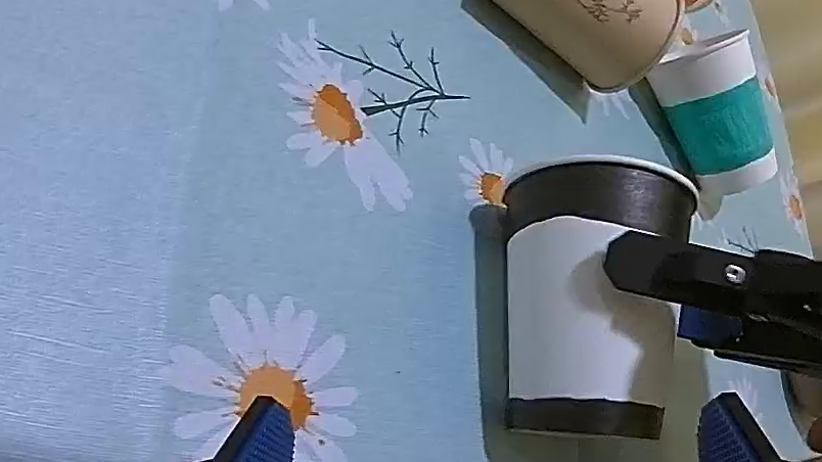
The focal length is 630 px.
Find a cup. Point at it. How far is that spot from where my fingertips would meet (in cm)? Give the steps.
Where the fingertips would meet: at (498, 405), depth ≈ 13.1 cm
Cup: at (590, 352), depth ≈ 19.8 cm
Ahead = object depth - fingertip depth = 19.8 - 13.1 = 6.7 cm
Right of the fingertips ≈ 2.9 cm
Down from the fingertips ≈ 0.1 cm
Distance = √(ahead² + right² + down²) = √(6.7² + 2.9² + 0.1²) = 7.3 cm
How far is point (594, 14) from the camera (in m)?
0.273
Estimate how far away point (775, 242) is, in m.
0.485
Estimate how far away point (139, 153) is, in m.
0.156
